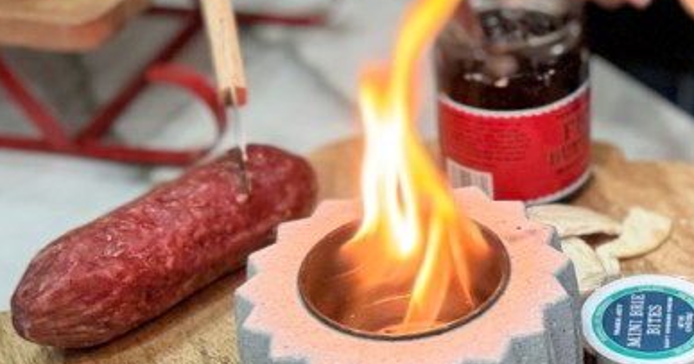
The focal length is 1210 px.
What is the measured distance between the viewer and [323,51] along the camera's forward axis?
1.15 m

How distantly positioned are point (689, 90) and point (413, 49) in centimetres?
40

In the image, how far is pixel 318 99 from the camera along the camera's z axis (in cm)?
109

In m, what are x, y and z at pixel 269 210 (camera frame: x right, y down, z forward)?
(-0.05, 0.02, 0.83)

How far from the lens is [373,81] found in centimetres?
72

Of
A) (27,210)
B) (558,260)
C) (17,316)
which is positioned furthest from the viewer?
(27,210)

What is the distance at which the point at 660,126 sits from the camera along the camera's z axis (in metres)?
0.97

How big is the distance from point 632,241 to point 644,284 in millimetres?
82

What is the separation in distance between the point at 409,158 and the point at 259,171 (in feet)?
0.59

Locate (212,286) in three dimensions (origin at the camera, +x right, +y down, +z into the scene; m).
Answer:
(-0.09, 0.07, 0.83)

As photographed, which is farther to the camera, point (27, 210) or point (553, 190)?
point (27, 210)

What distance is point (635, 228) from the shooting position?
0.81m

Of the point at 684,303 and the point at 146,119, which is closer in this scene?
the point at 684,303

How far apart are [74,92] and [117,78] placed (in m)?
0.04

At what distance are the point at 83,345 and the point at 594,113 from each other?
453 millimetres

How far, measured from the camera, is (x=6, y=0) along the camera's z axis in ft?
3.23

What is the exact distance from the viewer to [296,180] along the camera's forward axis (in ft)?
2.79

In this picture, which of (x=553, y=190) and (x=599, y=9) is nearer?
(x=553, y=190)

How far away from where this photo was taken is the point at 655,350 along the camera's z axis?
661 mm

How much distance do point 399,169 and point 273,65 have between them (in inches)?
19.0

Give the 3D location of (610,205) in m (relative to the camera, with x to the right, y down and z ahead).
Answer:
(0.19, 0.02, 0.85)

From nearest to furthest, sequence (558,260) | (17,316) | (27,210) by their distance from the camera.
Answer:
(558,260), (17,316), (27,210)

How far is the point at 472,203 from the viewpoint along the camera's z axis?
2.27 feet
